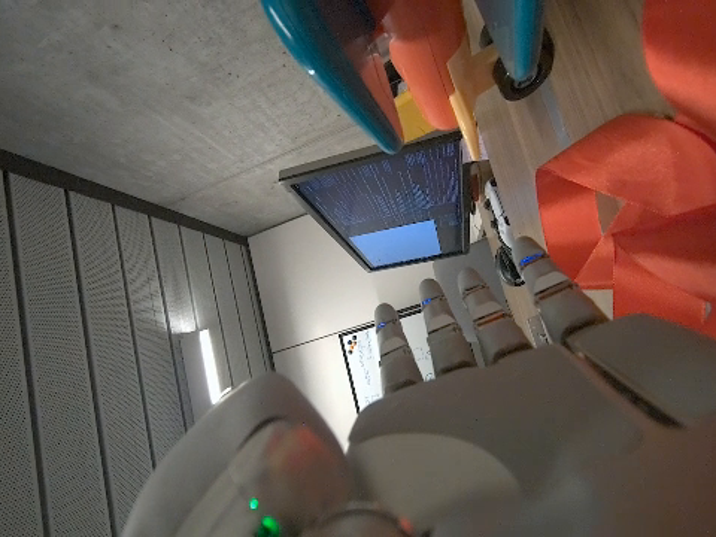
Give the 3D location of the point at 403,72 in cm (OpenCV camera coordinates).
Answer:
(3.6, -13.7, 25.7)

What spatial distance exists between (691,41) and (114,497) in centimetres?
168.2

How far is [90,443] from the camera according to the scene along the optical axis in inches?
47.40

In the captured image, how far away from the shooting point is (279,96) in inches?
58.06

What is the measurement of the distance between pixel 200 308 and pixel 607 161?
6.732 ft

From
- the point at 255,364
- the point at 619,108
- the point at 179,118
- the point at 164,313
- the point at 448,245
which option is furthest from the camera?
the point at 255,364

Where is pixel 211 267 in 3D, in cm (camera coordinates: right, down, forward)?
(-90.8, 0.2, 213.2)

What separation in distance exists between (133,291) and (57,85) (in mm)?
762

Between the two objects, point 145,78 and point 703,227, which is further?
point 145,78

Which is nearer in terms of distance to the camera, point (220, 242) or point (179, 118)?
point (179, 118)

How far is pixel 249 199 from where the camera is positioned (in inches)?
83.43

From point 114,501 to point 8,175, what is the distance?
3.763 ft

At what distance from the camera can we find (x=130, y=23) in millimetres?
1084

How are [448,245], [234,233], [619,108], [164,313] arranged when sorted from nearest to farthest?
[619,108], [448,245], [164,313], [234,233]

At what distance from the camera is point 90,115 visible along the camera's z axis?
1324mm

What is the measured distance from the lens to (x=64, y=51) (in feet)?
3.633

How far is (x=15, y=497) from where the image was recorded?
99.1 centimetres

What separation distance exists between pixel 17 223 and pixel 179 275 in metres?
0.680

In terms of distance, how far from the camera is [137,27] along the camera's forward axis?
110.0 centimetres

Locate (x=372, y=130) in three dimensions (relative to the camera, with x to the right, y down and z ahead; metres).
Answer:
(0.007, -0.058, 0.155)

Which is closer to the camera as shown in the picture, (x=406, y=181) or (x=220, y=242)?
(x=406, y=181)

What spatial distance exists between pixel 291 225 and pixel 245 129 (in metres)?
0.978

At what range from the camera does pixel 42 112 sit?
126.4 centimetres
